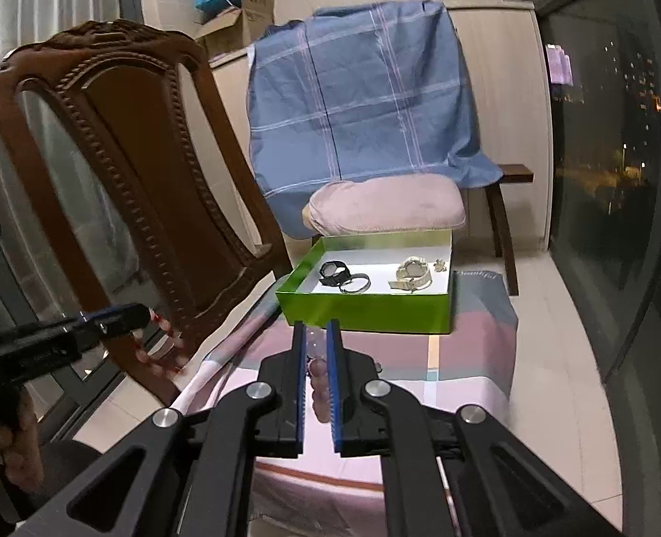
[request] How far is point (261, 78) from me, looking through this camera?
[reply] Close to 1.145 m.
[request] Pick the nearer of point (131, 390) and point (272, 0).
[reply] Point (131, 390) is nearer.
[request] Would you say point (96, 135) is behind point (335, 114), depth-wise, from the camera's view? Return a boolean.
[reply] False
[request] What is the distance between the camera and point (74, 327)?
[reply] The depth is 0.123 m.
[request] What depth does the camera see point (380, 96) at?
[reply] Roughly 1.063 m.
